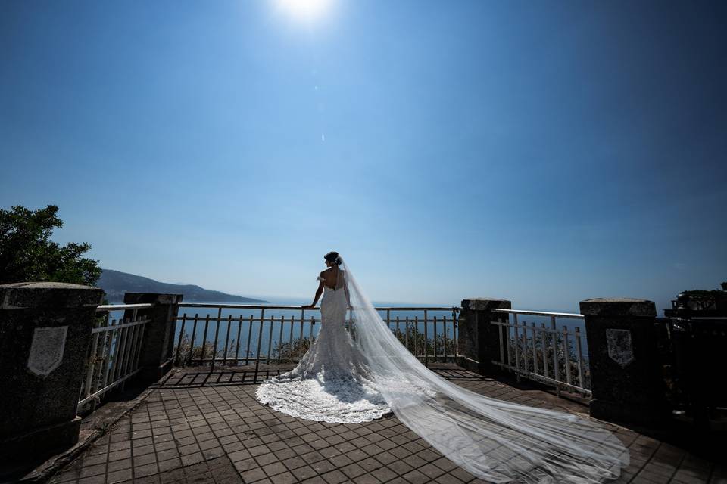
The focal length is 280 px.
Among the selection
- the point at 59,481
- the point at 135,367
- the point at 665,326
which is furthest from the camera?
the point at 135,367

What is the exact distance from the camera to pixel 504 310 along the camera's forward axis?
6.16 meters

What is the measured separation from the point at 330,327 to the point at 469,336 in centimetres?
329

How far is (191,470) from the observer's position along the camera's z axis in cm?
264

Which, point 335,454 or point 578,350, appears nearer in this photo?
point 335,454

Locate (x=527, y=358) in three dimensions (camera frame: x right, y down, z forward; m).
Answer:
(3.19, 2.26, 5.53)

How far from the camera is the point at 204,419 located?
3801 millimetres

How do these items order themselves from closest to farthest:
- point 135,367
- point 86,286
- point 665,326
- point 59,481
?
1. point 59,481
2. point 86,286
3. point 665,326
4. point 135,367

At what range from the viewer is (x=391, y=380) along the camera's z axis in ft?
16.5

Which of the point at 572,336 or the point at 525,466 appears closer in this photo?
the point at 525,466

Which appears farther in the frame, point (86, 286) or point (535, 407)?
point (535, 407)

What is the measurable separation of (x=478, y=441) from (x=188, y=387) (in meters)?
4.82

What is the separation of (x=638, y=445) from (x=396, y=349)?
3.35 metres

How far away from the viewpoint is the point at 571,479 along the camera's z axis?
255cm

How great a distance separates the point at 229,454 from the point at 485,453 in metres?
2.65

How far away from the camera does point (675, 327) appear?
3818 mm

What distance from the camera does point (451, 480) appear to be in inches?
102

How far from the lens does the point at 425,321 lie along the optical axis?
7102mm

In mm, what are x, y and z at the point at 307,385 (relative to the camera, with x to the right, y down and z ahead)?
(-1036, 2635, 5227)

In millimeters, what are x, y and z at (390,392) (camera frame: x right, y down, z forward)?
(434, 2438, 4594)

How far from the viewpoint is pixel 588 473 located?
2.64 metres

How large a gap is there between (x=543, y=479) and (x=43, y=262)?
10289 millimetres

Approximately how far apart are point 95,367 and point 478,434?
5.88 meters
